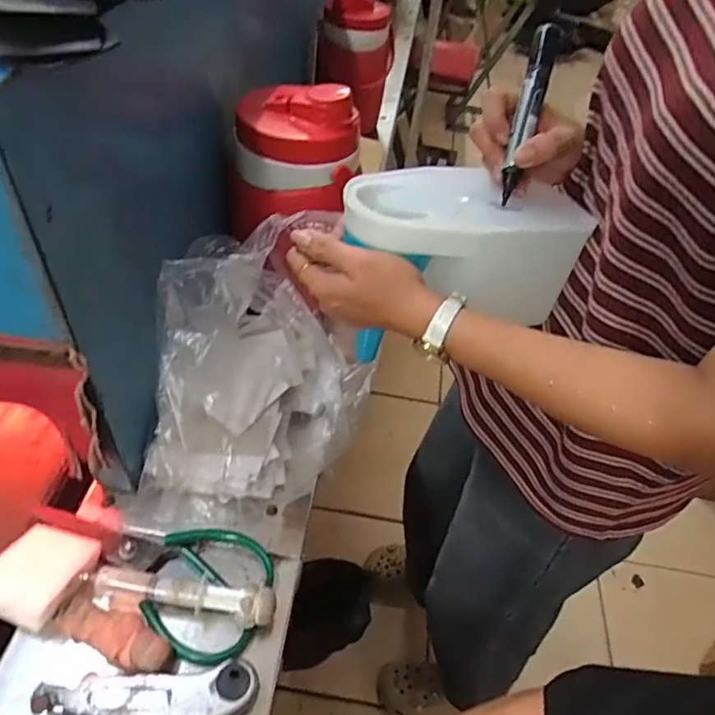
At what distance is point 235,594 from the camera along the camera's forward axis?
42.7cm

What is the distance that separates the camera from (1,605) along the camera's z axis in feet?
1.346

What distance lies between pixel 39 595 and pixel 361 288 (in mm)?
330

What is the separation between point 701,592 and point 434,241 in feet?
4.660

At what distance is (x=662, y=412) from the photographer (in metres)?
0.341

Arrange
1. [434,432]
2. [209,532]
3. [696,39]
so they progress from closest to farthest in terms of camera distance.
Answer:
1. [696,39]
2. [209,532]
3. [434,432]

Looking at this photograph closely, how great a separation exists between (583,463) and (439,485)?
455 mm

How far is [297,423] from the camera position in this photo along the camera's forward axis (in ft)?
1.788

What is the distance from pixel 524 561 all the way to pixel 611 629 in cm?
90.5

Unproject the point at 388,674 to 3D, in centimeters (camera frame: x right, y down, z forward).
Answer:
(6.3, 64.7, 114.2)

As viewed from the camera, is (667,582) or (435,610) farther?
(667,582)

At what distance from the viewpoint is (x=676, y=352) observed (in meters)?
0.391

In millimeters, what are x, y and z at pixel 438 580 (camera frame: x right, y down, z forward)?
(112, 308, 772)

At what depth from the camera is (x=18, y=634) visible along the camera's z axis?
414mm

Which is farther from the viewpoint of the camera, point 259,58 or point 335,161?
point 259,58

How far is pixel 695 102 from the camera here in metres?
0.320

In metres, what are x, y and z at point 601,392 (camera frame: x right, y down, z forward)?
(0.153, 0.022, 0.349)

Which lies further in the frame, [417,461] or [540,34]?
[417,461]

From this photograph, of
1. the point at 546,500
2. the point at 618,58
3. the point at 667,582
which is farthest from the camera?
the point at 667,582

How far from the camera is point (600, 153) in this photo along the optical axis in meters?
0.438

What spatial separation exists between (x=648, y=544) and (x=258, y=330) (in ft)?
4.466

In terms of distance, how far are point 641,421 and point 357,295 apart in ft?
0.670

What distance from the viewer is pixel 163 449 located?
0.478 metres
